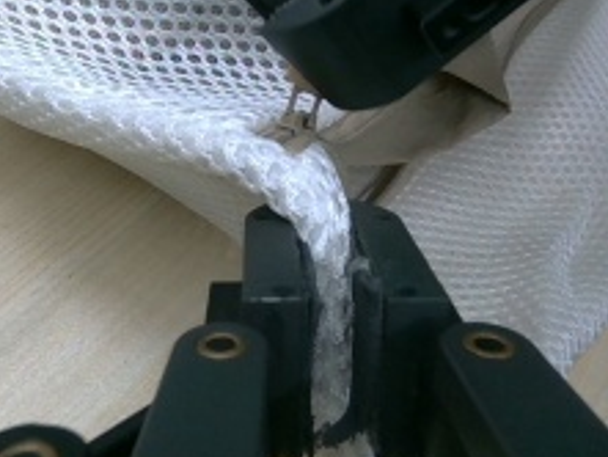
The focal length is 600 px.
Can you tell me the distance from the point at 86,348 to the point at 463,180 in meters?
0.12

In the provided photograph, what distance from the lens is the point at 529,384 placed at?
0.206 feet

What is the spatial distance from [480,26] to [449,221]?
10.0 cm

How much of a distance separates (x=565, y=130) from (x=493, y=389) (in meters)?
0.16

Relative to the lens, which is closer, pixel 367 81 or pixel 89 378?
pixel 367 81

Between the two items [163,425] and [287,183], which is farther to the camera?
[287,183]

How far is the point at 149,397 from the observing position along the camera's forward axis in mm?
143

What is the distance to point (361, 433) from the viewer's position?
0.08 metres

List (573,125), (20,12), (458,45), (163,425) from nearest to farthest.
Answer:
(163,425) → (458,45) → (20,12) → (573,125)

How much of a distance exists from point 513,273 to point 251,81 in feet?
0.31

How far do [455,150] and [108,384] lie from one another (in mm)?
119

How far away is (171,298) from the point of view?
15.5 centimetres

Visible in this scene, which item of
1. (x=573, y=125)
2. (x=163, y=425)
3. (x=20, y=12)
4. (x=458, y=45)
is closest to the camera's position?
(x=163, y=425)

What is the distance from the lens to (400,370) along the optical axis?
7.5 cm

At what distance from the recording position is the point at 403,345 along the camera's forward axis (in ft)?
0.24

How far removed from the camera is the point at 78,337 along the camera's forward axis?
5.73 inches

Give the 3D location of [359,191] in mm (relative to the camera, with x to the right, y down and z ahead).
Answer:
(15, -11, 171)

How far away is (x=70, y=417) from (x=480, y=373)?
0.350 feet

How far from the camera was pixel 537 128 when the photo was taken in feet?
0.65

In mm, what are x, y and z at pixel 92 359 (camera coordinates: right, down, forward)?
(-52, 32, 144)

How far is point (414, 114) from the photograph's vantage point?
0.563ft

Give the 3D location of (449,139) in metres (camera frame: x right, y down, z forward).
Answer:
(0.044, -0.027, 0.182)
